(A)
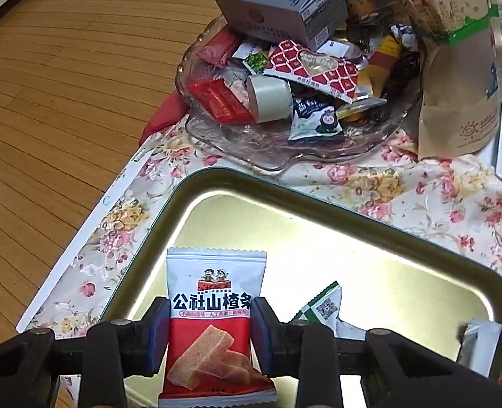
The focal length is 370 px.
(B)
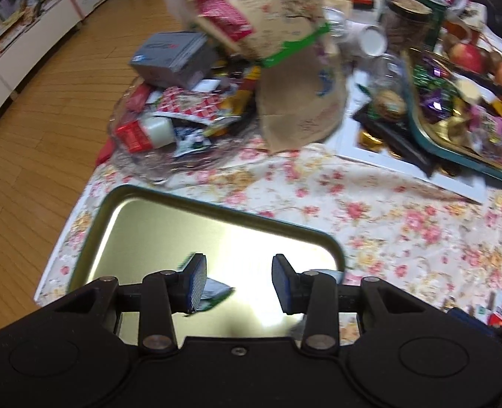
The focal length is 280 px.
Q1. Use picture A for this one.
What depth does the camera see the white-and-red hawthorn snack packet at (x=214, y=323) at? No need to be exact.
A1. 0.14 m

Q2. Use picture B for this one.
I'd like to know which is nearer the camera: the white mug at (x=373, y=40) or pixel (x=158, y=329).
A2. pixel (x=158, y=329)

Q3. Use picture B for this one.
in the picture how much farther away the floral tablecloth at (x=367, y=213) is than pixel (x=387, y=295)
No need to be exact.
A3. 0.23 m

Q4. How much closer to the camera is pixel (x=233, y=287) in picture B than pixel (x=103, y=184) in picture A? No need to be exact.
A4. 0.43 m

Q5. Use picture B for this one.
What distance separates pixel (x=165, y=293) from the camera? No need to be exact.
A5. 0.08 m

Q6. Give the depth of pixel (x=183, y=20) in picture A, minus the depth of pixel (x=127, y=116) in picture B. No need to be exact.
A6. 0.58 m

